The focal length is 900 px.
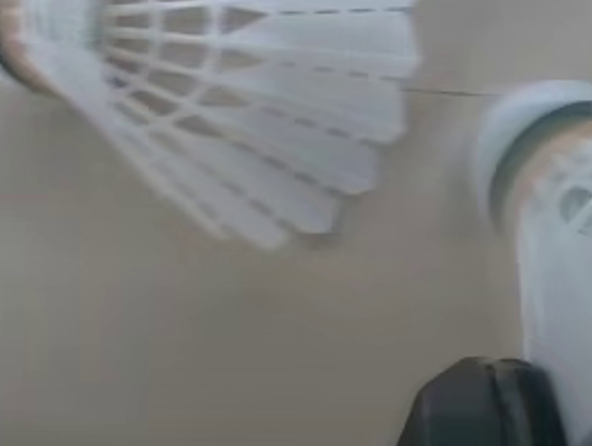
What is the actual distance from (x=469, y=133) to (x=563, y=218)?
0.036 metres

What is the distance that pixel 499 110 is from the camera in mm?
136

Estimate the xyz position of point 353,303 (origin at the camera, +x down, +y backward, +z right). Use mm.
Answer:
(11, -119, 8)

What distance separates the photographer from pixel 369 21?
0.150 metres

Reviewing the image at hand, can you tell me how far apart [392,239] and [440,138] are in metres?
0.021

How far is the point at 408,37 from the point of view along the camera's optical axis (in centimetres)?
14.9

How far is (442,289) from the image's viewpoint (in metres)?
0.120

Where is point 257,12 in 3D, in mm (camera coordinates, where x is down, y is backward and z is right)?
(-35, -154, -6)

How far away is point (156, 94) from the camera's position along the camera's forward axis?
14.9cm

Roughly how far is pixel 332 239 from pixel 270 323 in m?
0.020

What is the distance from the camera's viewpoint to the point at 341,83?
0.148 m

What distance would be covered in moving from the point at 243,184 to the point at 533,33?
0.171 feet

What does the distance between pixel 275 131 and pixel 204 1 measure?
0.083 feet

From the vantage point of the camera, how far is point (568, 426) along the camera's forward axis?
0.230 feet

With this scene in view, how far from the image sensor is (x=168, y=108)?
0.149 m

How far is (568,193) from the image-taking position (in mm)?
112

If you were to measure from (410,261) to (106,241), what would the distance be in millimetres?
44

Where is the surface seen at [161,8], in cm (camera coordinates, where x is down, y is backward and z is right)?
(-3.3, -14.9, -2.0)
